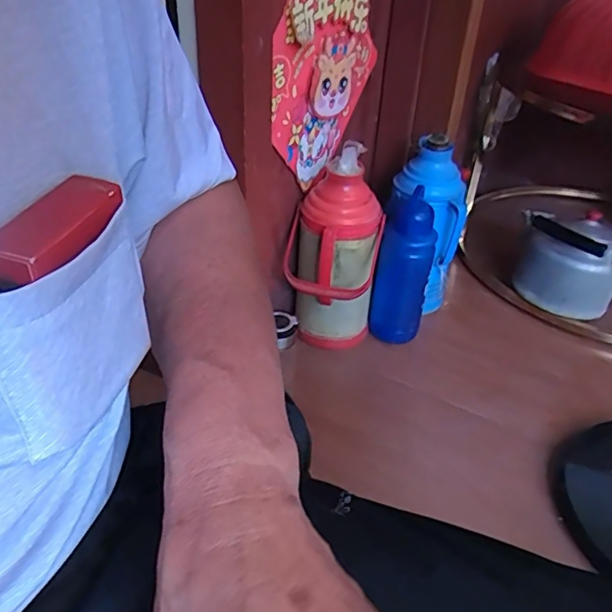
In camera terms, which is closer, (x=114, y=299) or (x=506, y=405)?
(x=114, y=299)

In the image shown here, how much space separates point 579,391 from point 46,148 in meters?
1.09

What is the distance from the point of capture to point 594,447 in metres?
1.00

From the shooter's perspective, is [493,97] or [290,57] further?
[493,97]

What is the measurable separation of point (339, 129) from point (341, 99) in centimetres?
6.9

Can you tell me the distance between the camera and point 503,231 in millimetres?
1475

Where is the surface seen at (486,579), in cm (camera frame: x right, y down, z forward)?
(9.0, 13.7, 27.0)

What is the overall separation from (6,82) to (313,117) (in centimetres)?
80.3

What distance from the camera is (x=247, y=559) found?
0.614ft

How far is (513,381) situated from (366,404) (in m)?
0.31

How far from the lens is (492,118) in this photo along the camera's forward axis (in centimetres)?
134.3

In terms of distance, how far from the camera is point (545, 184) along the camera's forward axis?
1.77 metres

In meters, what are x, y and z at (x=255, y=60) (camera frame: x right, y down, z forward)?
(-0.061, -0.296, 0.651)

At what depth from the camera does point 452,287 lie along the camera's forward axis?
1331 mm

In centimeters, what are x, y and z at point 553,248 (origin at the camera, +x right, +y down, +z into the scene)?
(53.7, -12.4, 116.9)

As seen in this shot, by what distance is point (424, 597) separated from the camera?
26.0 centimetres

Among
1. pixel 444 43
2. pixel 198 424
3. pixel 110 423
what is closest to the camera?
pixel 198 424

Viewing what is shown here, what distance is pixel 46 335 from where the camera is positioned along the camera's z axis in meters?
0.19

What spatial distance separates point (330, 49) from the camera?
2.932 ft

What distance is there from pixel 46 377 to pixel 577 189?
1.84m

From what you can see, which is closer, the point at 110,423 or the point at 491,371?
the point at 110,423

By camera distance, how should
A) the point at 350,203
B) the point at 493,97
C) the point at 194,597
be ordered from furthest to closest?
the point at 493,97 → the point at 350,203 → the point at 194,597

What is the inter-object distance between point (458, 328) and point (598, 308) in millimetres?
304
